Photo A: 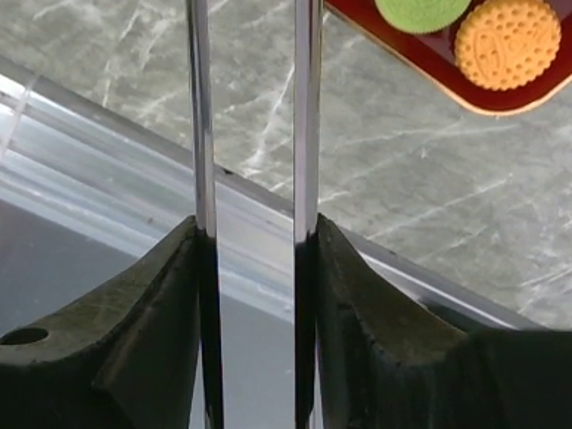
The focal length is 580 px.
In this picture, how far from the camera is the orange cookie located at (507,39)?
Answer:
263 mm
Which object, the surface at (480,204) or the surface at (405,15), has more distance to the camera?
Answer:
the surface at (480,204)
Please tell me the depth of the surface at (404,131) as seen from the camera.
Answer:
319 mm
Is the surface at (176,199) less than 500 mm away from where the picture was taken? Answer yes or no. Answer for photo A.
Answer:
yes
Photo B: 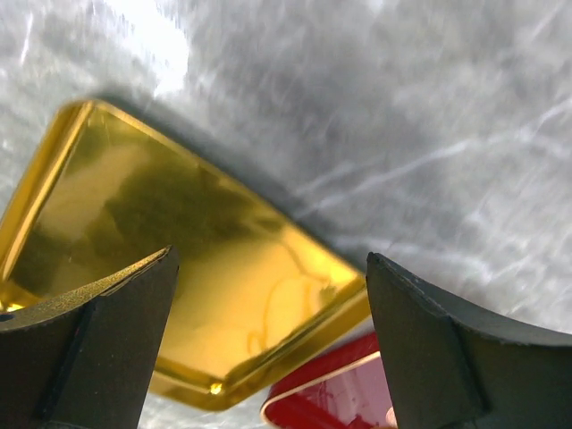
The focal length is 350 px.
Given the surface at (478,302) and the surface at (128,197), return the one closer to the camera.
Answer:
the surface at (128,197)
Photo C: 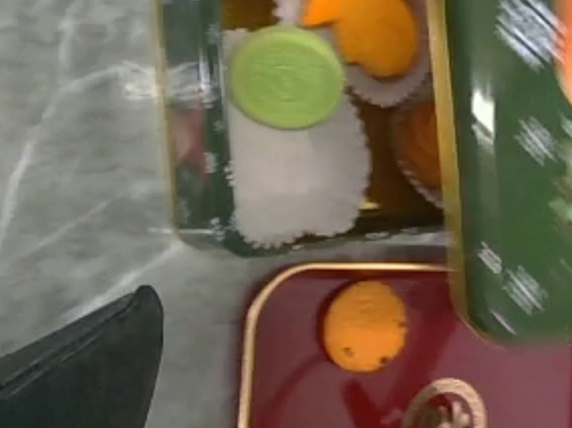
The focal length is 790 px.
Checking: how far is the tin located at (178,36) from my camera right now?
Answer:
291 mm
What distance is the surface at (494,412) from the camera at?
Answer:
399 mm
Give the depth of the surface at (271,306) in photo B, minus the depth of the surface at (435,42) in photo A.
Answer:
-63 mm
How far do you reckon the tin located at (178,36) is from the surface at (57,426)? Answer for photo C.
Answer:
202 mm
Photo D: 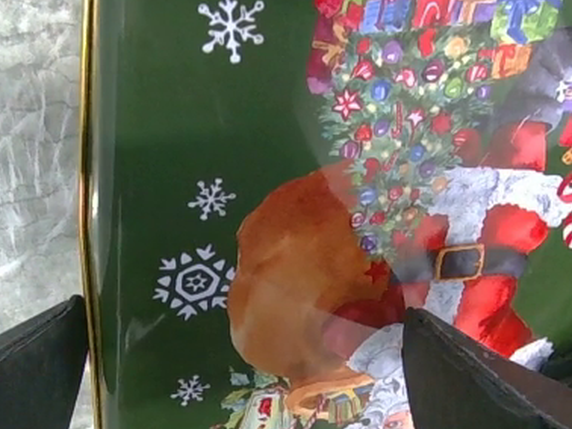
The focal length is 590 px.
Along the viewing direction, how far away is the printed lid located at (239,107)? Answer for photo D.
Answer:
114 mm
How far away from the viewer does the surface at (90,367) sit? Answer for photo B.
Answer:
84 mm
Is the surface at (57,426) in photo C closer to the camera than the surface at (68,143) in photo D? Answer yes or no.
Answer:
yes
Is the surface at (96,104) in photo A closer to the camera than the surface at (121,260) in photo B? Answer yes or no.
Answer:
no
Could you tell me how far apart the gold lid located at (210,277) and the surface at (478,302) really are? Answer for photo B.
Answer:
160 mm
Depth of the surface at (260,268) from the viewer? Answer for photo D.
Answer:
131 mm
